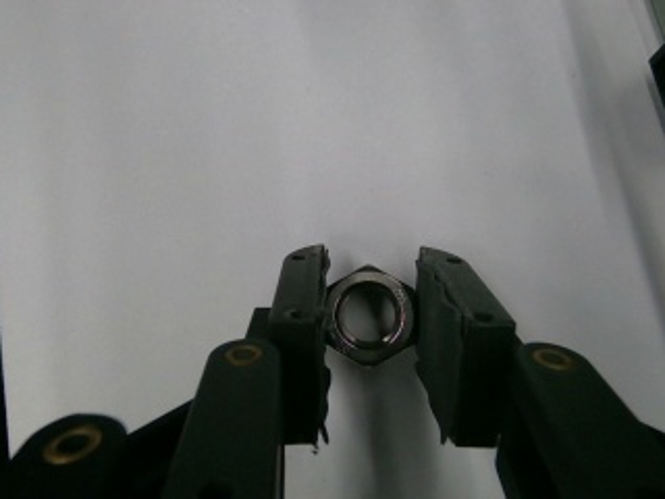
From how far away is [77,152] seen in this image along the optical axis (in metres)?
0.130

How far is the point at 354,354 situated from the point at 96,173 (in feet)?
0.302

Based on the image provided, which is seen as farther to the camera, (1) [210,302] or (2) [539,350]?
(1) [210,302]

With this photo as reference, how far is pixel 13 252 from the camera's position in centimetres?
12.7

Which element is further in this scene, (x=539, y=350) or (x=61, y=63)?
(x=61, y=63)

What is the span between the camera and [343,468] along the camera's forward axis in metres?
0.109

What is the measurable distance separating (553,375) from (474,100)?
0.080 metres

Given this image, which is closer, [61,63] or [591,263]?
[591,263]

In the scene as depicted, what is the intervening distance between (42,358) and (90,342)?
15 mm

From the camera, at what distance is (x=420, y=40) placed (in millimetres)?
123

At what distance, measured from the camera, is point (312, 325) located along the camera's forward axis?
68 millimetres

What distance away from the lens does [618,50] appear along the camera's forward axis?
0.382ft

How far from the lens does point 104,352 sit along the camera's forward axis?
120 mm

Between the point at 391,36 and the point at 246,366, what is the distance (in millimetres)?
100

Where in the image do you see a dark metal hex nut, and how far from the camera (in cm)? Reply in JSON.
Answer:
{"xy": [368, 314], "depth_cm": 11.1}

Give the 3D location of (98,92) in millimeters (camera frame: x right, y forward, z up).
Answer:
(-69, 131, 46)

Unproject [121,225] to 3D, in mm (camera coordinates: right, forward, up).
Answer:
(-59, 125, 7)

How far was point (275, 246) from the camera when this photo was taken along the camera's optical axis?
0.119 meters
